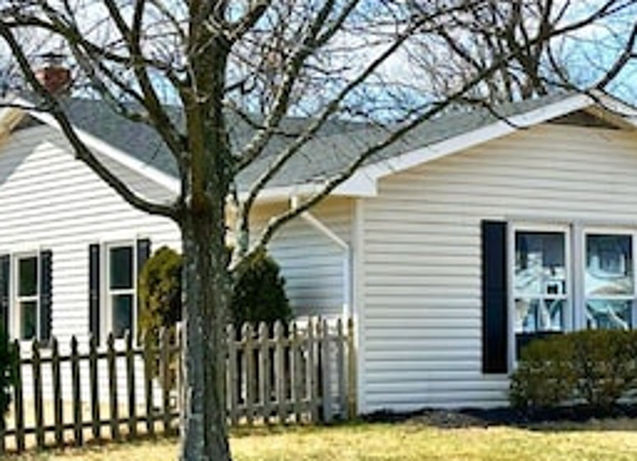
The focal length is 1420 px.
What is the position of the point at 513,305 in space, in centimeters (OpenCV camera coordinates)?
(254, 97, 1831)

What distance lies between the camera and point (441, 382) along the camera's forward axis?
1779 cm

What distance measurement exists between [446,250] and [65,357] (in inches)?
203

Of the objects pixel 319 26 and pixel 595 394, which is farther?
pixel 595 394

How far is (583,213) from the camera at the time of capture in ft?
61.5

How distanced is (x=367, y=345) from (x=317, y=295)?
1080 millimetres

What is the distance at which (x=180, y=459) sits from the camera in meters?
11.2

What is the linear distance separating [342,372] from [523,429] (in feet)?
7.96

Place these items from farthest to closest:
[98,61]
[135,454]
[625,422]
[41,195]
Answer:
[41,195] → [625,422] → [135,454] → [98,61]

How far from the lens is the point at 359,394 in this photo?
17168mm

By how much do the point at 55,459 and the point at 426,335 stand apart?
556 cm

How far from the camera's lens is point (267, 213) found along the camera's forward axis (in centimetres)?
1847

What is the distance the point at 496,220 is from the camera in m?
18.2

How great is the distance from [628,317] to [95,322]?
25.0ft

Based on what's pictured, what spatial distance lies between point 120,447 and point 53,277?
759cm

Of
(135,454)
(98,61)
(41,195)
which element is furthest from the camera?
(41,195)

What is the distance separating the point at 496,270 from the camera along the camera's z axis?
1808 cm

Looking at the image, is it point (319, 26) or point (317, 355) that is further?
point (317, 355)

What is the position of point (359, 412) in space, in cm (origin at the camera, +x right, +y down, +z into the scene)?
(50, 220, 1717)

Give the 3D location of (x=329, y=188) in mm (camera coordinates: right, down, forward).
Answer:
(100, -362, 12152)

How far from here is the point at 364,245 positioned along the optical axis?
17.2 metres

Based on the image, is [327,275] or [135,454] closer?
[135,454]

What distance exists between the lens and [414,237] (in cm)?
1762
